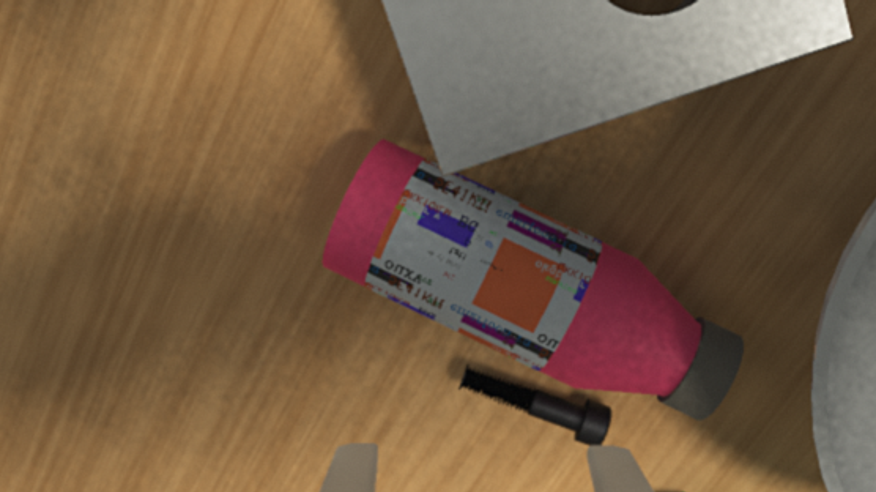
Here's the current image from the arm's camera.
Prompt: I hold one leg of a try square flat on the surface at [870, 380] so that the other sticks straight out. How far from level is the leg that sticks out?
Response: 28°

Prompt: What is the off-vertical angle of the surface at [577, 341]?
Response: 85°

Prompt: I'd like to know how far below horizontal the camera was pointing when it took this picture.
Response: 73°

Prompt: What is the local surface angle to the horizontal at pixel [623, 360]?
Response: 22°

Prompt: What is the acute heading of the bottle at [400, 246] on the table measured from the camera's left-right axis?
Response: 24°

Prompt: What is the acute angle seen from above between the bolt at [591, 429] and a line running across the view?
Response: 17°

